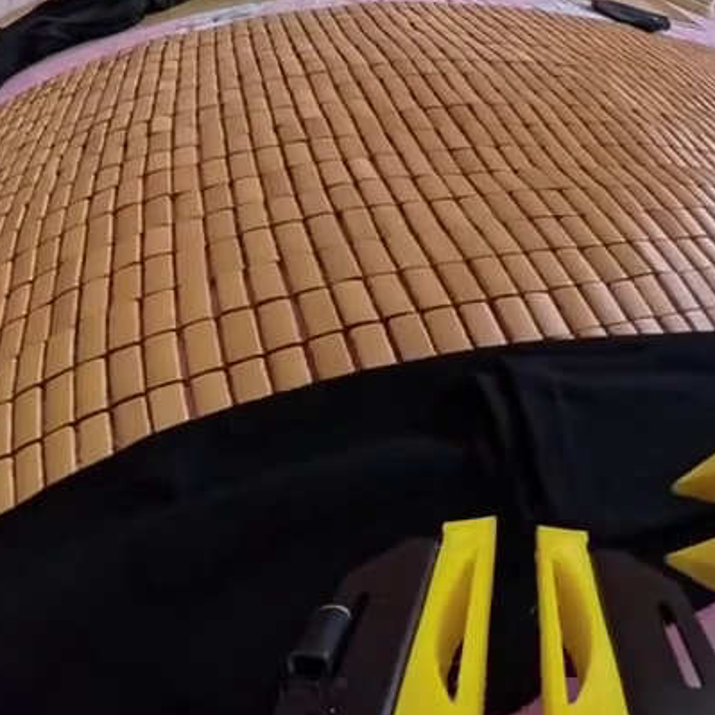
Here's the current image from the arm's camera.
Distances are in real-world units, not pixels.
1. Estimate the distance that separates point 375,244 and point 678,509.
12.0 inches
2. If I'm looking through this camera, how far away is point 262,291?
15.4 inches
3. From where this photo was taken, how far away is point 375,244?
16.6 inches
